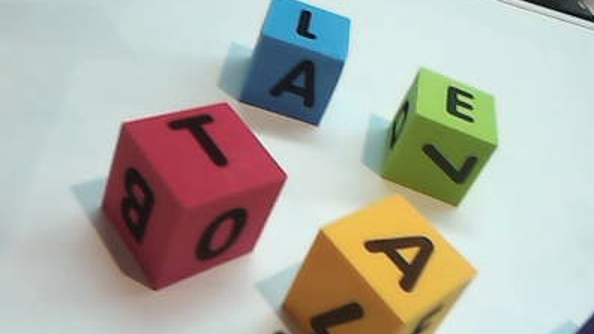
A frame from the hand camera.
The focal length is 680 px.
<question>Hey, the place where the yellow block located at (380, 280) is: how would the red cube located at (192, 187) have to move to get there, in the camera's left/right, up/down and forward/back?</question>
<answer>Right: 7.3cm, down: 3.6cm and back: 0.0cm.</answer>
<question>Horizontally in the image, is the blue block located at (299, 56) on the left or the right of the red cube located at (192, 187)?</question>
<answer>Right.</answer>
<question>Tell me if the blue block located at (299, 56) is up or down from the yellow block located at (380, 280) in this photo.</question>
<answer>Up.</answer>
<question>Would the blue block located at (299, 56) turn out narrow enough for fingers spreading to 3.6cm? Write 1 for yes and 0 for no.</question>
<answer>0</answer>
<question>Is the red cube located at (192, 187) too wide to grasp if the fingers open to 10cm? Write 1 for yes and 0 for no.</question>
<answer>0</answer>
